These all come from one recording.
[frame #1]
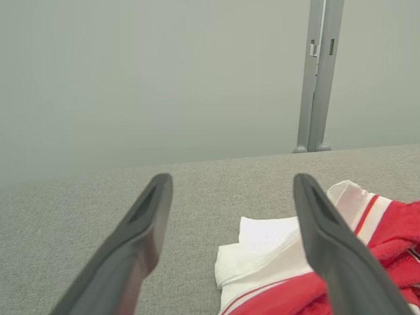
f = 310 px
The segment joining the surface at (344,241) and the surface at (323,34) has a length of 70.5 cm.
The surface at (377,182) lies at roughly 37.2 cm from the camera.
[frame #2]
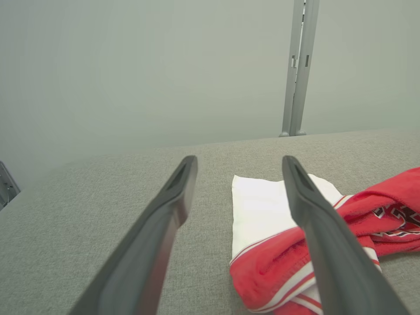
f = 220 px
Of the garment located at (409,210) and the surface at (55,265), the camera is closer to the garment located at (409,210).
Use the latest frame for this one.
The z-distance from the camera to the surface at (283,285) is 15.4 cm.
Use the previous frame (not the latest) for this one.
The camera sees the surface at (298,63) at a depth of 69.8 cm.
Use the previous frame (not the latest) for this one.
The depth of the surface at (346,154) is 45.9 cm.
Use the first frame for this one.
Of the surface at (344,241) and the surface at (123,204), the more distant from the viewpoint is the surface at (123,204).
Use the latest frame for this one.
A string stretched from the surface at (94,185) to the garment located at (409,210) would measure 41.7 cm.
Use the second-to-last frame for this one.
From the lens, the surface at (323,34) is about 67.9 cm away.
